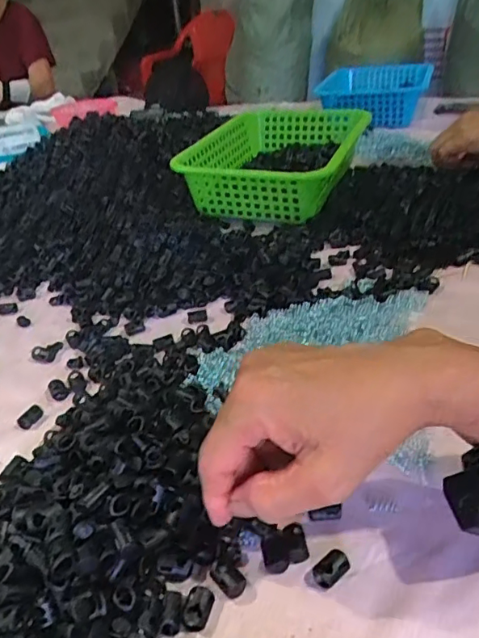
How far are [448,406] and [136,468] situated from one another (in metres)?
0.187

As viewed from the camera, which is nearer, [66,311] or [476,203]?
[66,311]

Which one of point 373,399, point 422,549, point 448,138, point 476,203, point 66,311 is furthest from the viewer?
point 448,138

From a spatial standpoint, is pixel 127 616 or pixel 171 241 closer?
pixel 127 616

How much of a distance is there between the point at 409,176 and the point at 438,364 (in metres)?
0.503

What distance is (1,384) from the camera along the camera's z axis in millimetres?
466

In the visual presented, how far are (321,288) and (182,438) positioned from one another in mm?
240

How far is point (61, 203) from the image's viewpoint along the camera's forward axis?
68.7 cm

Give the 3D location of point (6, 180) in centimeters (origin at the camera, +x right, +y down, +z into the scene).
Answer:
(-33.3, -19.8, 77.3)

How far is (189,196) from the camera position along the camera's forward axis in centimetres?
73.9

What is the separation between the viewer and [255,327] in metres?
0.493

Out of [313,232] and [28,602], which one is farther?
[313,232]

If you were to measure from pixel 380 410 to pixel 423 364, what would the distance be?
0.105 feet

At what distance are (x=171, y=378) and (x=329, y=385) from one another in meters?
0.196

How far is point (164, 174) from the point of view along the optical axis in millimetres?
801

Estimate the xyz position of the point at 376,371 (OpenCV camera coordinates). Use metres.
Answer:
(0.066, 0.025, 0.262)

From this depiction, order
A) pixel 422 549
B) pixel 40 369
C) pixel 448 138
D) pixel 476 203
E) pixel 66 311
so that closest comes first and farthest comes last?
pixel 422 549
pixel 40 369
pixel 66 311
pixel 476 203
pixel 448 138

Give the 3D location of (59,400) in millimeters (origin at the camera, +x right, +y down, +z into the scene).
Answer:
(-147, 66, 437)

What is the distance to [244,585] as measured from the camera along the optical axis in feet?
0.944

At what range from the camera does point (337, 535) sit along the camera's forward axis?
1.024ft

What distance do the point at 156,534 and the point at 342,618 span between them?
106 millimetres

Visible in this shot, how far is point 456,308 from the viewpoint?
1.667 feet

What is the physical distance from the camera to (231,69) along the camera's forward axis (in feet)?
7.124
